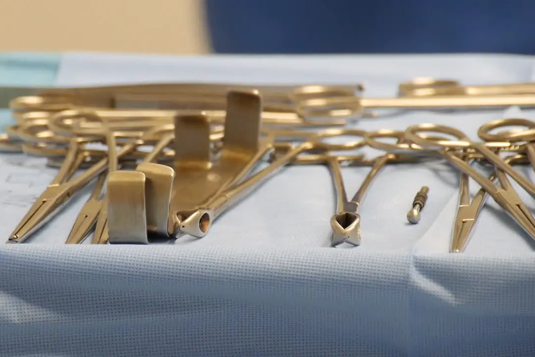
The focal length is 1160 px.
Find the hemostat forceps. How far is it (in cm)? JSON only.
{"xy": [245, 188], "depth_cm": 56.5}
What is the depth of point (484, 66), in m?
0.802
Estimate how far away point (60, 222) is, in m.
0.551
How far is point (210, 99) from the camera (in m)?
0.698
